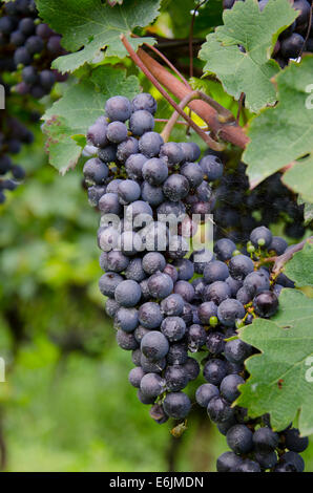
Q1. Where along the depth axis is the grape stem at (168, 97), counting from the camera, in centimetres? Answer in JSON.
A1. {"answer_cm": 41.6}

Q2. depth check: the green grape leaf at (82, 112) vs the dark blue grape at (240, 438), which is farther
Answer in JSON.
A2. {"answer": "green grape leaf"}

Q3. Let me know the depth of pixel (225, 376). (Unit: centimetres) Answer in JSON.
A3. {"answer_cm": 39.5}

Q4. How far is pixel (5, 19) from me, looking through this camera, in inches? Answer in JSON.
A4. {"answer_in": 22.4}

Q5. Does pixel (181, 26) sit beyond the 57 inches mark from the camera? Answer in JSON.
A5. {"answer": false}

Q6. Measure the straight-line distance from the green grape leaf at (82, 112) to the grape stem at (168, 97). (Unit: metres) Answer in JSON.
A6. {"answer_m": 0.078}

